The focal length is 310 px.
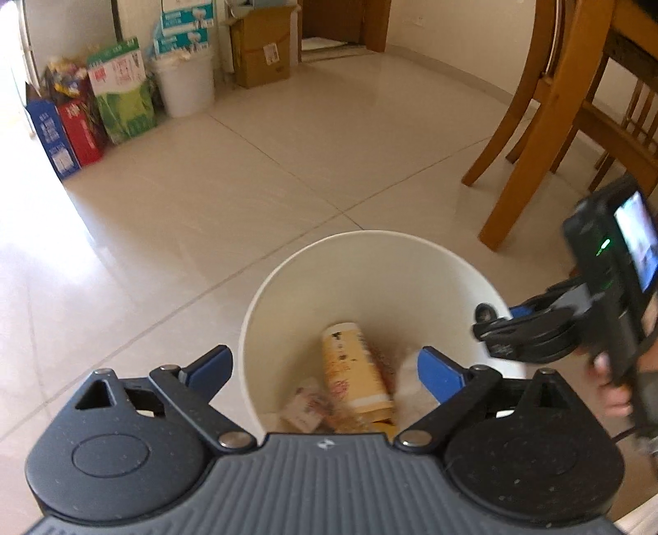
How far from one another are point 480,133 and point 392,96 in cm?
42.8

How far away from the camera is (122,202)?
714mm

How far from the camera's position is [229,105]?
1048 mm

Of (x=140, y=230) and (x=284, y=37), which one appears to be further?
(x=284, y=37)

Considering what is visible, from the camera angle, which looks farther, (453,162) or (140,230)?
(453,162)

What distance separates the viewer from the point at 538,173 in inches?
20.45

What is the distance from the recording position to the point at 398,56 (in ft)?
5.420

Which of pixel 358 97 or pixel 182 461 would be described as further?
pixel 358 97

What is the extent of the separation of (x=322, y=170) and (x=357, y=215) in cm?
18.8

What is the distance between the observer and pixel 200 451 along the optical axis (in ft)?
0.175

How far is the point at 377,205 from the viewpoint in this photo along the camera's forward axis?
768 millimetres

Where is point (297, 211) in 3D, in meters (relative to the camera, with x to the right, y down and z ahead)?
(-0.072, -0.146, 0.722)

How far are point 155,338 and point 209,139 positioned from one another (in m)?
0.689

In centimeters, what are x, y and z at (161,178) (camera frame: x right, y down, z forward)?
(-49.0, -27.8, 77.4)

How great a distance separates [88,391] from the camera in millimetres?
67

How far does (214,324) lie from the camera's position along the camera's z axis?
0.540 m

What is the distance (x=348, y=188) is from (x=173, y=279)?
19.24 inches

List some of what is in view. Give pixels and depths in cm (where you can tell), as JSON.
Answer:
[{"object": "pale tiled floor", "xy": [185, 214], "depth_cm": 69.5}, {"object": "round white plastic bin", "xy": [263, 296]}]
